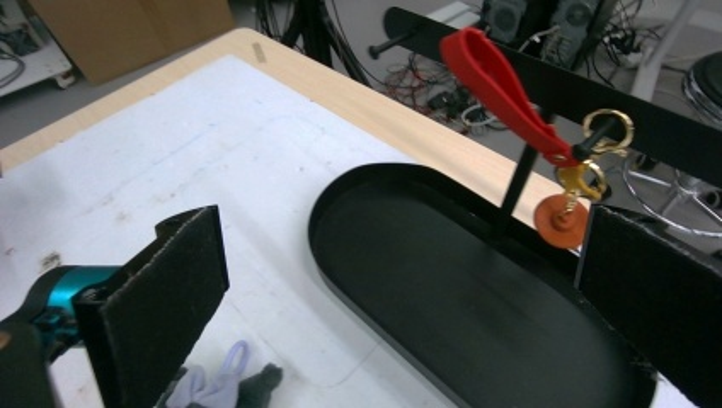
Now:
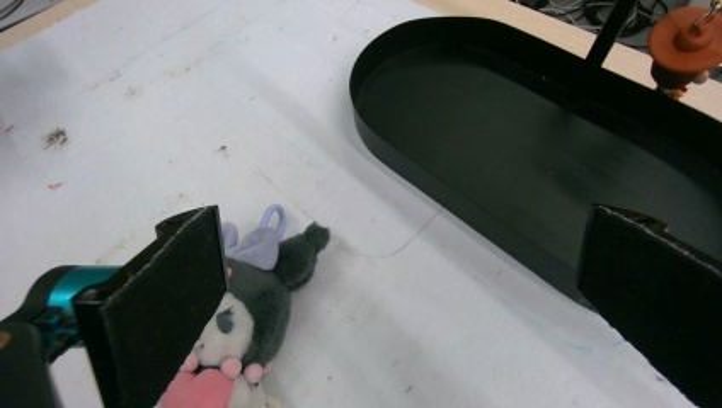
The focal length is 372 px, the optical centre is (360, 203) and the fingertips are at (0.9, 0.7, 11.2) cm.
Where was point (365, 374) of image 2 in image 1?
out of view
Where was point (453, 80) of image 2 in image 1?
[400, 214]
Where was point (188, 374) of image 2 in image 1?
out of view
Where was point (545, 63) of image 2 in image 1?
[474, 203]
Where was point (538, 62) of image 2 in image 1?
[468, 202]
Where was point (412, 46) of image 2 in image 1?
[367, 181]
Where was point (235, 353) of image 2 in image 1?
out of view
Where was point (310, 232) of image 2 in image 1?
[266, 373]
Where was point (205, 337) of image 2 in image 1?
out of view
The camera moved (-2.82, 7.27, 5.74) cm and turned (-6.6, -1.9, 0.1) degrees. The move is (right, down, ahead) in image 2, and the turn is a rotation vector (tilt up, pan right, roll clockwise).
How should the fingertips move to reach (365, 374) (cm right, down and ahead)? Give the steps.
Match in image 1: out of view, so can't triangulate
Estimated depth ≈ 20.6 cm
Right of the camera = (x − centre x) × depth / focal length = (365 − 360) × 20.6 / 372 = 0.3 cm
Down from the camera = (y − centre y) × depth / focal length = (374 − 203) × 20.6 / 372 = 9.5 cm
Offset = (right, down, depth) − fingertips = (0.3, 9.5, 20.6) − (0.9, 0.7, 11.2) = (-0.6, 8.8, 9.4) cm
Between the fingers? no
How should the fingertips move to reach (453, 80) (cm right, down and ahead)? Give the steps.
Match in image 1: (400, 214)
Lens distortion: small
With the camera's turn undone = (400, 214) rotated by (6.6, 1.9, -0.1) degrees = (413, 171)
Disparity in y = 171 − 80 = 91 px
Pixels from centre = 171 − 203 = -32 px
Depth = (focal length × move down − pixels from centre × move ahead) / disparity = (372 × 7.27 − (-32) × 5.74) / 91 = (2704.44 − (-183.68)) / 91 = 2888.12 / 91 = 31.7 cm
Right of the camera = (x − centre x) × depth / focal length = (453 − 360) × 31.7 / 372 = 7.9 cm
Down from the camera = (y − centre y) × depth / focal length = (80 − 203) × 31.7 / 372 = -10.5 cm
Offset = (right, down, depth) − fingertips = (7.9, -10.5, 31.7) − (0.9, 0.7, 11.2) = (7.0, -11.2, 20.5) cm
Between the fingers? no
